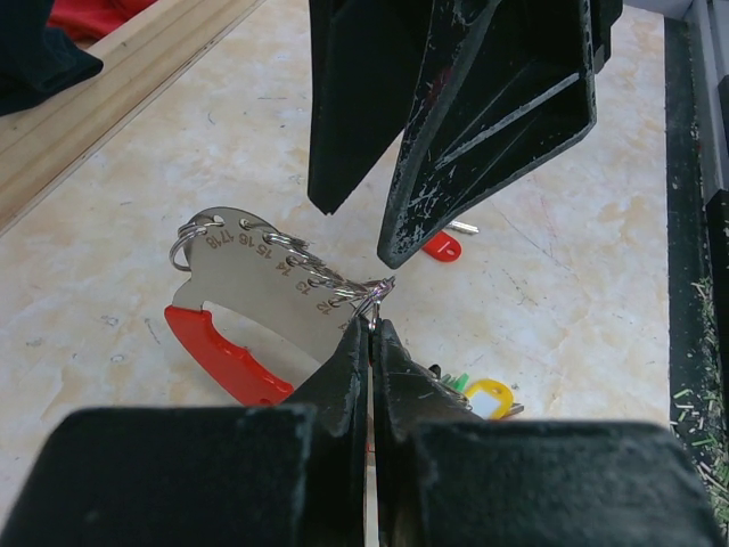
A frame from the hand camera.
Operator: Work out how far the spot at pixel (120, 299) is from the camera's viewpoint. (in inches) Round it. Reply in plain English.
Robot: The depth of the spot at pixel (120, 299) is 10 inches.
Operator: How far from the camera would you say the spot at pixel (88, 313) is? (in inches) Round it. Reply in plain English.
Robot: In this image, the depth of the spot at pixel (88, 313) is roughly 10 inches.
Operator: Please compute the straight-line distance between the spot at pixel (584, 33) and the spot at pixel (685, 171). (in inches) Round it. Reply in plain English.
Robot: A straight line from the spot at pixel (584, 33) to the spot at pixel (685, 171) would be 14 inches long.
Operator: Could you tell me how far apart the spot at pixel (39, 370) and the spot at pixel (161, 171) really are? (in inches) Round it. Reply in plain English.
Robot: The vector from the spot at pixel (39, 370) to the spot at pixel (161, 171) has a length of 6 inches.
Operator: How far into the scene is the spot at pixel (625, 141), counting from the camera? (in inches) Round it. Reply in plain English.
Robot: From where the picture was taken, the spot at pixel (625, 141) is about 15 inches away.
Operator: The spot at pixel (685, 171) — depth? (in inches) Round it. Reply in plain English.
Robot: The depth at the spot at pixel (685, 171) is 15 inches.
Operator: How far is the spot at pixel (88, 313) located from the spot at pixel (625, 141)? (in inches) Round it. Reply in plain English.
Robot: The spot at pixel (88, 313) and the spot at pixel (625, 141) are 17 inches apart.
